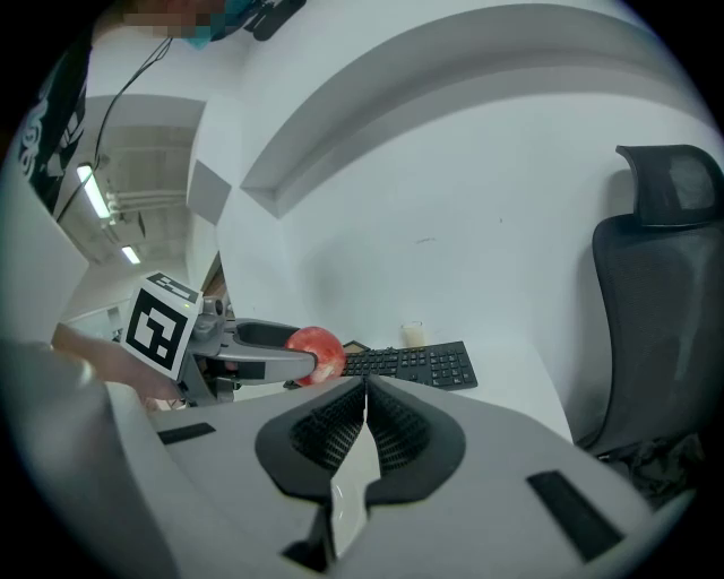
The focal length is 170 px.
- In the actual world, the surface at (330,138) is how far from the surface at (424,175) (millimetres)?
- 379 millimetres
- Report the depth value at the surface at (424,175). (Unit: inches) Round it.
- 14 inches
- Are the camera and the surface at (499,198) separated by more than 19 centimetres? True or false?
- True
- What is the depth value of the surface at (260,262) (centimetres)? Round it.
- 66 centimetres
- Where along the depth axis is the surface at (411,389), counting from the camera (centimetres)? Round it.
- 9 centimetres
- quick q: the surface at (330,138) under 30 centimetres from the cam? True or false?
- False
